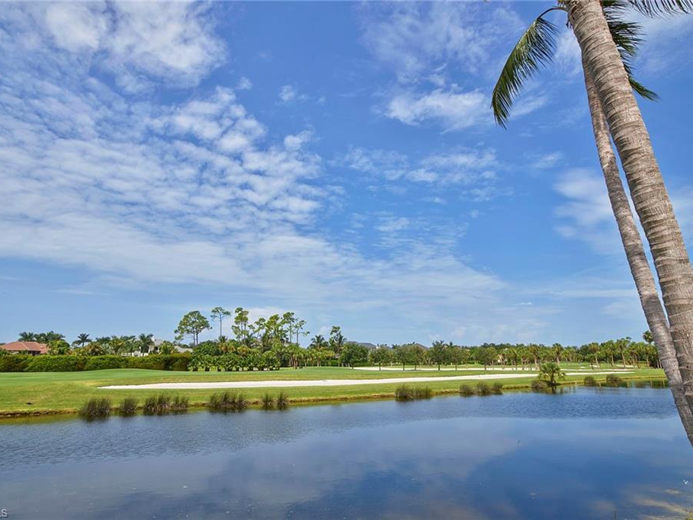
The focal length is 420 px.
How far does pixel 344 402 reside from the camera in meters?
32.0

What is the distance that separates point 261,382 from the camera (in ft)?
137

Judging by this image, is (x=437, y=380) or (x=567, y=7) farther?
(x=437, y=380)

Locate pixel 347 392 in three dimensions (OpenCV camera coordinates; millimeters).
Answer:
(39, 11139, 35461)

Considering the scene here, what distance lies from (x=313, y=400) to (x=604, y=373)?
53.9m

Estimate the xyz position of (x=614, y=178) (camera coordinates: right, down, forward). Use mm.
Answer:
(4397, -1330, 6969)

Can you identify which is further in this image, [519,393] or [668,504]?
[519,393]

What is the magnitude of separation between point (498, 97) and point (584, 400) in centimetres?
3323

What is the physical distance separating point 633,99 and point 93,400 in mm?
29984

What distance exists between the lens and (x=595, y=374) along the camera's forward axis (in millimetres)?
62805

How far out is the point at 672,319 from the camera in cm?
432

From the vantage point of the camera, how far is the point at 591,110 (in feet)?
24.8

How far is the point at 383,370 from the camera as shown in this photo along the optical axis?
75.8 metres

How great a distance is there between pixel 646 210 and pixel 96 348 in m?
85.8

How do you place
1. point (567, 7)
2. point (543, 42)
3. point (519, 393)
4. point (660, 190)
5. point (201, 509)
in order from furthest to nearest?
point (519, 393)
point (201, 509)
point (543, 42)
point (567, 7)
point (660, 190)

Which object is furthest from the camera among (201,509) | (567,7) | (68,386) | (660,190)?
(68,386)

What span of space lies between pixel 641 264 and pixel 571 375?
210 ft

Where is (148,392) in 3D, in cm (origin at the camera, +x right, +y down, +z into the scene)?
(-1452, 970, 3081)

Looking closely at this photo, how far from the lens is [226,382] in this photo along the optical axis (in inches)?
1629

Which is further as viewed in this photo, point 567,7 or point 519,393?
point 519,393

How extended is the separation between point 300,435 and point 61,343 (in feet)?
244

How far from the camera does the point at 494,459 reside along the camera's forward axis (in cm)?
1620

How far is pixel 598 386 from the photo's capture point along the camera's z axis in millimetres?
46760
